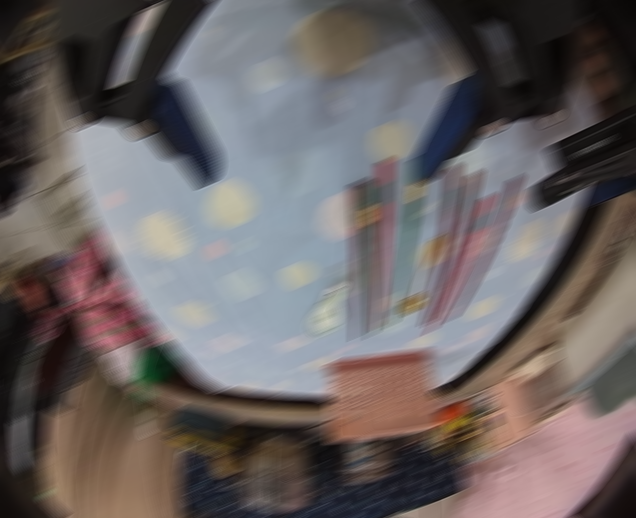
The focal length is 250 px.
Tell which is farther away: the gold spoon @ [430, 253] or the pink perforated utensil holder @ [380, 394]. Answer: the pink perforated utensil holder
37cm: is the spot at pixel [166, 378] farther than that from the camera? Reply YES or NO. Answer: YES
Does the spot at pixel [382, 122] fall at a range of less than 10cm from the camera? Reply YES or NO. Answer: NO
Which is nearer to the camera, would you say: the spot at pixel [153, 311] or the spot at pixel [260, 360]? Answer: the spot at pixel [153, 311]
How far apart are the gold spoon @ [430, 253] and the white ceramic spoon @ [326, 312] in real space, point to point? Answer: 14.6cm
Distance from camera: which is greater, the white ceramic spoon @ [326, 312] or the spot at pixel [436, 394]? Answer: the spot at pixel [436, 394]
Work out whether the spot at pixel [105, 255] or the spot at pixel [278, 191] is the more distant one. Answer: the spot at pixel [105, 255]
